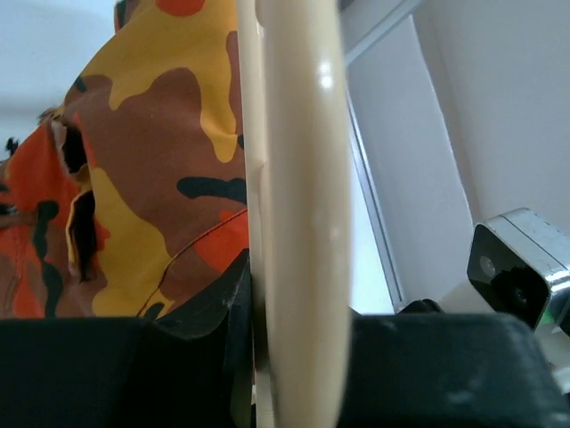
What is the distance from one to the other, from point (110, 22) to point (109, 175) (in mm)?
400

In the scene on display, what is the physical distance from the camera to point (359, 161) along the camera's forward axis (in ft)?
2.43

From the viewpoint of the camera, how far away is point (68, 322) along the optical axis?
0.03m

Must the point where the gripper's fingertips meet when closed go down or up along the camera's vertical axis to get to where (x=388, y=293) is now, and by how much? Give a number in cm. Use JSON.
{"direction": "down", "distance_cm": 13.2}

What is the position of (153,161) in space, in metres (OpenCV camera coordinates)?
(-0.076, -0.032, 0.197)

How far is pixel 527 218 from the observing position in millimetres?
145

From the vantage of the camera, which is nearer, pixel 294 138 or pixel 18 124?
pixel 294 138

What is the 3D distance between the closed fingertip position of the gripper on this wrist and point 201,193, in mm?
63

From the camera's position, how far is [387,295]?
68.8 centimetres

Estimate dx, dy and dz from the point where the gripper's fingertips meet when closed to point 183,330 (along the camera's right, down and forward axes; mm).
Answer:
(-14, 5, -82)

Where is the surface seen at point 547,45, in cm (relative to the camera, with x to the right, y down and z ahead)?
(43.4, -29.0, 57.7)

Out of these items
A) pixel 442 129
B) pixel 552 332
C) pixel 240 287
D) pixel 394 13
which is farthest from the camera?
pixel 442 129

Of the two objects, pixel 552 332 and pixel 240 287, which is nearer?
pixel 240 287

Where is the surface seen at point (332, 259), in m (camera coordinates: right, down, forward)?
(0.007, 0.006, 0.055)

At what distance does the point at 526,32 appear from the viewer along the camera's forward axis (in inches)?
23.50

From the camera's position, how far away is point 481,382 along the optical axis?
0.03 metres

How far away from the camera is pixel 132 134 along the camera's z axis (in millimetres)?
202

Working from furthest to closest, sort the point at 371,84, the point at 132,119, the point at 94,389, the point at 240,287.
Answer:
the point at 371,84 → the point at 132,119 → the point at 240,287 → the point at 94,389

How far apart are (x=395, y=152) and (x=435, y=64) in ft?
0.68

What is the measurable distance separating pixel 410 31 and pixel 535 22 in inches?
8.11

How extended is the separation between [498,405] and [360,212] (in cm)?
67.8

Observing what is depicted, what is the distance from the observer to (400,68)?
0.70 m

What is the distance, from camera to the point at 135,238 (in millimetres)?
191

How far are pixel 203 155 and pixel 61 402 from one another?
0.18m

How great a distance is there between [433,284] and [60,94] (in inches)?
27.94

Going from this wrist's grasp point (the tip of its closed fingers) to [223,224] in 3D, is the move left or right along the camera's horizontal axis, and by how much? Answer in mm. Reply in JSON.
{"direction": "left", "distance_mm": 27}

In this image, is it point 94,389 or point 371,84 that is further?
point 371,84
